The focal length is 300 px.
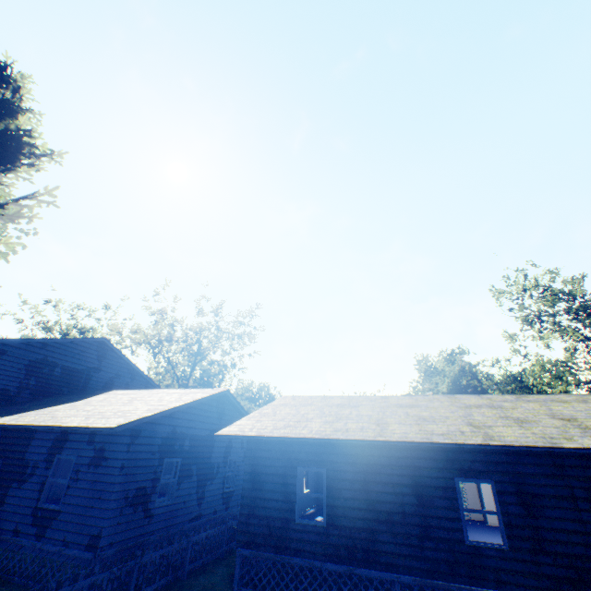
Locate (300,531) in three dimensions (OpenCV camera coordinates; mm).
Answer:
(165, 7654, 9586)

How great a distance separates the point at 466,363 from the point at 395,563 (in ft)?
253

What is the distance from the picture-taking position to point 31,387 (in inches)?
639

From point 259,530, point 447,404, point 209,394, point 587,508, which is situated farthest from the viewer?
point 209,394

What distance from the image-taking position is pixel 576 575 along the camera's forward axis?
7379 millimetres

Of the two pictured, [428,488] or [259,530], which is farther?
[259,530]

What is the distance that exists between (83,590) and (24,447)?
23.4ft

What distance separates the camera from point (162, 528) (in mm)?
11258

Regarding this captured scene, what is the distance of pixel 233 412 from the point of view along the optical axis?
55.2ft

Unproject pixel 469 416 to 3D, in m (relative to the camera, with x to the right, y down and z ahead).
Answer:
(6.24, 4.35, 10.59)

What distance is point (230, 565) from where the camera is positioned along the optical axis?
11422 millimetres

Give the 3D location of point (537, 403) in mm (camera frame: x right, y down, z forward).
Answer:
(9735, 4320, 11867)

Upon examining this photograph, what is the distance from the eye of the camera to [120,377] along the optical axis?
70.5 feet

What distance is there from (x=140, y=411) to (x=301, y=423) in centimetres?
607

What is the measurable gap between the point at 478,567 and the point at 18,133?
62.2ft

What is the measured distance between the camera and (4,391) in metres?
15.1

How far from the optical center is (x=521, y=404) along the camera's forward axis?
1175cm

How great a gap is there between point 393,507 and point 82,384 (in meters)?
19.3

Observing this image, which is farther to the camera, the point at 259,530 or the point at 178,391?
the point at 178,391

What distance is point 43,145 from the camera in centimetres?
1047

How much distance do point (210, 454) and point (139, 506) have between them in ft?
14.0

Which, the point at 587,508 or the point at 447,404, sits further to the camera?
the point at 447,404

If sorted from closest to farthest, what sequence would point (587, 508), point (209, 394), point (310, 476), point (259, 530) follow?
1. point (587, 508)
2. point (259, 530)
3. point (209, 394)
4. point (310, 476)
